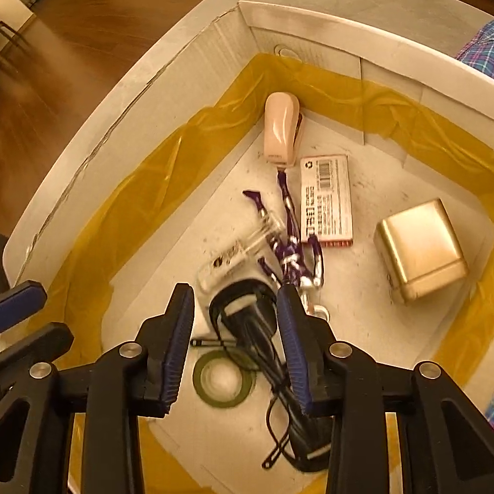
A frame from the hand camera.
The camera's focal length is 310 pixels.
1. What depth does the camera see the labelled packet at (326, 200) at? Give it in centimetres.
21.4 cm
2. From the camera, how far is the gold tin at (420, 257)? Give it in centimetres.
14.9 cm
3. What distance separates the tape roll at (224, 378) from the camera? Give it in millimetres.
210 mm
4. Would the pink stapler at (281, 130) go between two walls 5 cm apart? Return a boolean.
true
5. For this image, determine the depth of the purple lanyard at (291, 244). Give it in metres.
0.214 m
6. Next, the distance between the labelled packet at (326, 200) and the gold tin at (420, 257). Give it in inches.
3.3 in
